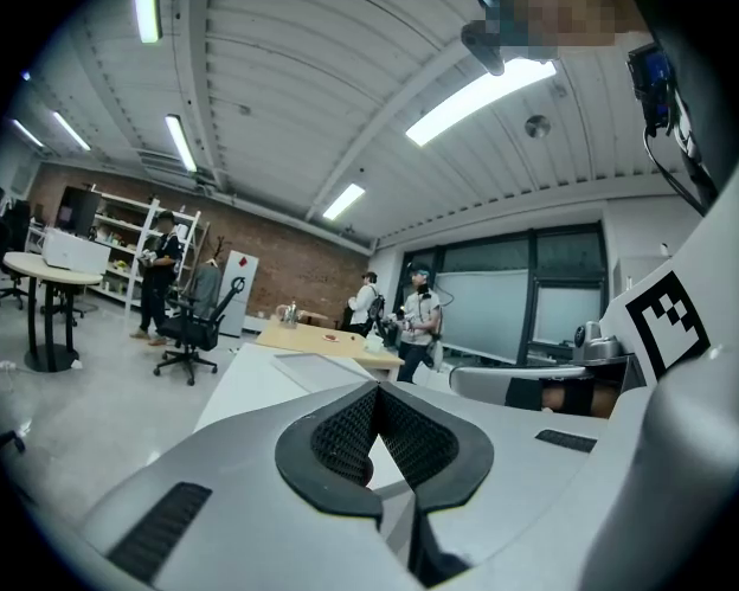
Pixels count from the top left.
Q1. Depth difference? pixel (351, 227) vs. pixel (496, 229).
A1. 1.15 m

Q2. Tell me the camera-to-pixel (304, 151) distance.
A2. 1.88 m

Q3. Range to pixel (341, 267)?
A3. 4.34 m

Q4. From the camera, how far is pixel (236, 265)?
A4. 2.71 m

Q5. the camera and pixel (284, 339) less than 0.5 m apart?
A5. no

